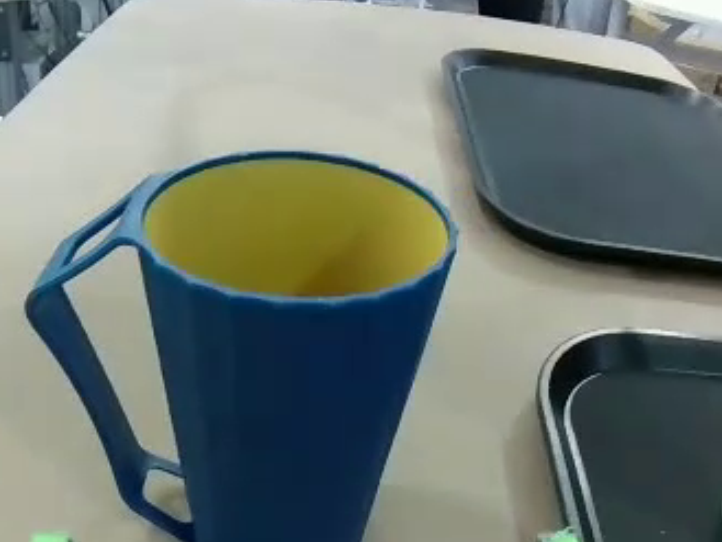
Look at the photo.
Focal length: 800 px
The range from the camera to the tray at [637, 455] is 304 millimetres.
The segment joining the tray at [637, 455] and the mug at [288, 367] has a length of 191 millimetres.
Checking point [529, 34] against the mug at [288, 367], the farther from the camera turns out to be point [529, 34].
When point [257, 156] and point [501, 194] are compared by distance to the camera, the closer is point [257, 156].
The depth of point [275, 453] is 191 millimetres.
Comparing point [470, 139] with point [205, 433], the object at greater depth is point [470, 139].
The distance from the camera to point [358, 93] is 613 millimetres.
